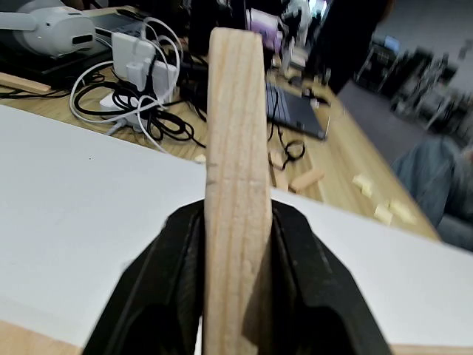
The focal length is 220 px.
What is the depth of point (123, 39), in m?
0.44
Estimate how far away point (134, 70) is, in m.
0.44
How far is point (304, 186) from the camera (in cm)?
45.9
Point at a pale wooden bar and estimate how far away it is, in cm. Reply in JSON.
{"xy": [235, 111], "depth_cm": 8.9}
